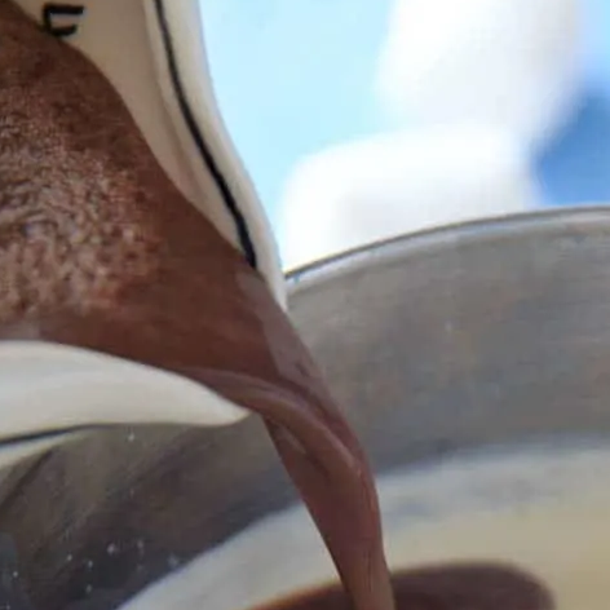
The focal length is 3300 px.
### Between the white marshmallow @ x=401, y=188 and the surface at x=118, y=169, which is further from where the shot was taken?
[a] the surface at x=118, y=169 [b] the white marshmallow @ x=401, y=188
[b]

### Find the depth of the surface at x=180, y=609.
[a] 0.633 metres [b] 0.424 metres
[b]

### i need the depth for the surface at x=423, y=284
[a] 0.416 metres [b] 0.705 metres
[a]

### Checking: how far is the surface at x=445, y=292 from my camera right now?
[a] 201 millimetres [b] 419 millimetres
[b]

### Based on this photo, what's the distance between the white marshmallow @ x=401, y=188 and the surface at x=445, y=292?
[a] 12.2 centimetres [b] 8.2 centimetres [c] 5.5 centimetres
[b]

